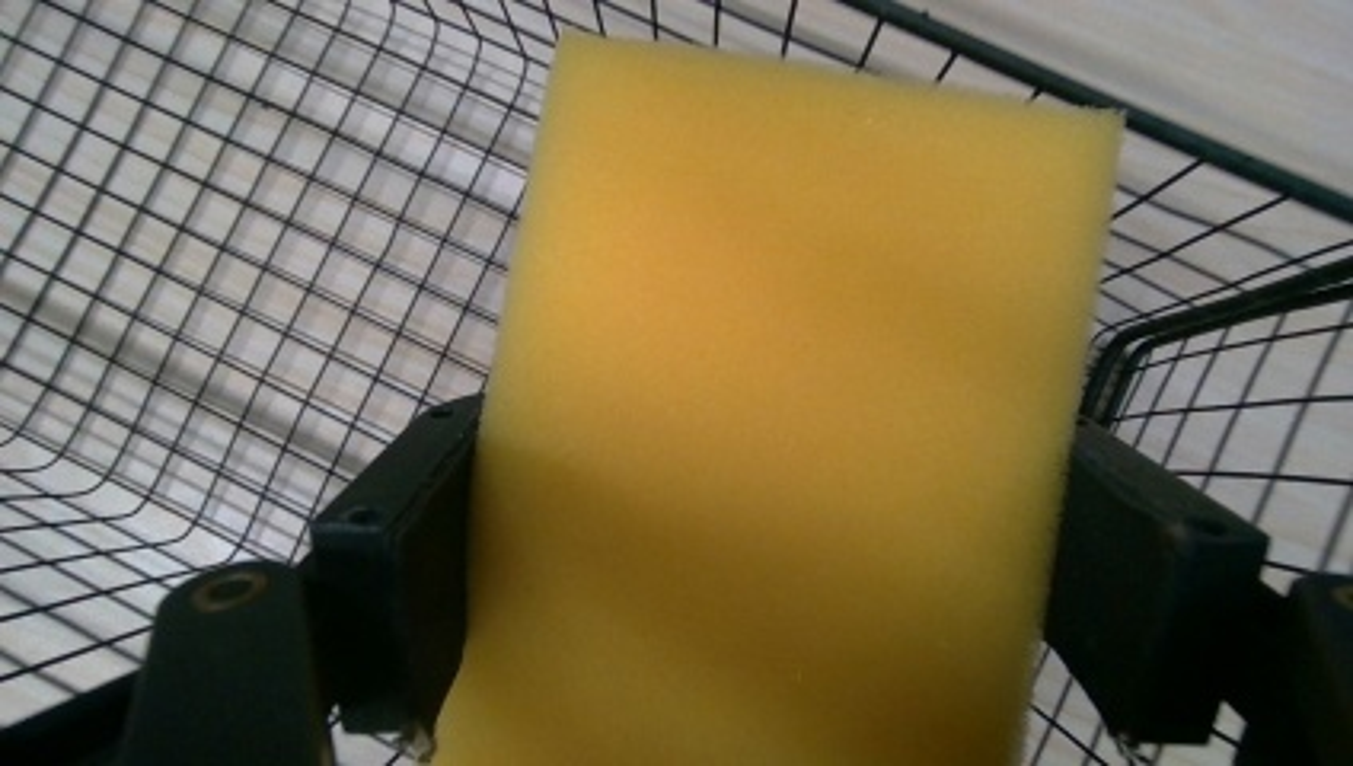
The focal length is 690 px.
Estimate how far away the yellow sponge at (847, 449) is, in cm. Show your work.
Real span ≈ 6.5 cm
Opposite edges: (490, 393), (1060, 483)
Span in the image = sqrt((1060 - 490)^2 + (483 - 393)^2) = 577 px
Distance from the camera = focal length * real span / span in the image = 690 * 6.5 / 577 = 7.8 cm
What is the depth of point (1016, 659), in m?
0.08
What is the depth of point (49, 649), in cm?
17.3
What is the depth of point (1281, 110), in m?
0.17
